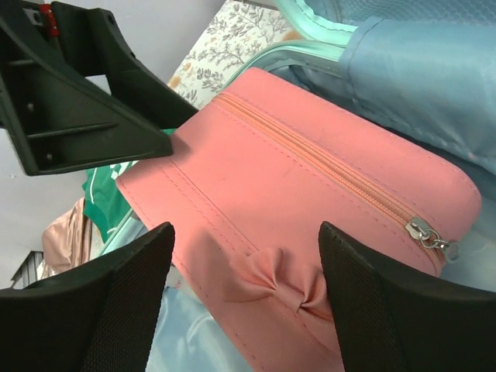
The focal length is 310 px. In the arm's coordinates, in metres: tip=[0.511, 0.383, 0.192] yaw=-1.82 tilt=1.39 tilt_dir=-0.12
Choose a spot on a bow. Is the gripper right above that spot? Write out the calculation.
Bow: at (280, 285)
Where the gripper would land: (262, 236)
Offset right in the picture ≈ 0.011 m
Offset up in the picture ≈ -0.026 m
Picture right, in the arm's axes = (cos(yaw), sin(yaw)) = (cos(-1.82), sin(-1.82)) = (-0.247, -0.969)
Picture up, in the arm's axes = (-sin(yaw), cos(yaw)) = (0.969, -0.247)
Move = offset right × picture right + offset up × picture up = 0.011 × (-0.247, -0.969) + (-0.026) × (0.969, -0.247) = (-0.028, -0.004) m
Target = tip + move = (0.511, 0.383) + (-0.028, -0.004) = (0.483, 0.379) m
Distance to move = √((-0.028)² + (-0.004)²) = 0.028 m
Lined up (within 0.02 m)? 0.028 ≥ 0.02, so no
